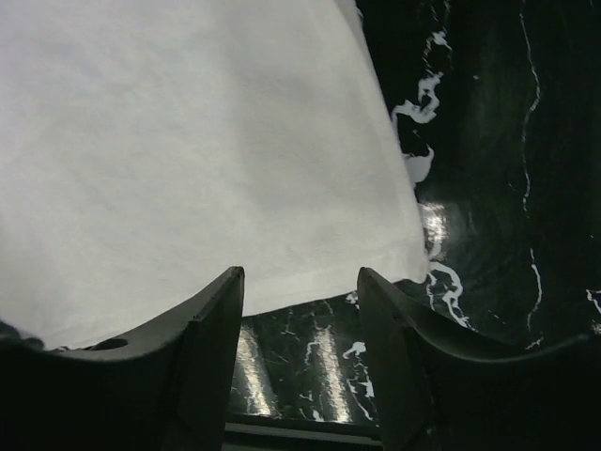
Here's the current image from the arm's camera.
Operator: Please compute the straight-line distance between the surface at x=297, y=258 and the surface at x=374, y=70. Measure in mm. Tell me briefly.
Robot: Around 117 mm, point to point.
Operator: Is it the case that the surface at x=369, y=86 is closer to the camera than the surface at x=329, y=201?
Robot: Yep.
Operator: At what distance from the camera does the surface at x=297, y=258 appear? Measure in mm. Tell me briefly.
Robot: Maybe 232 mm.
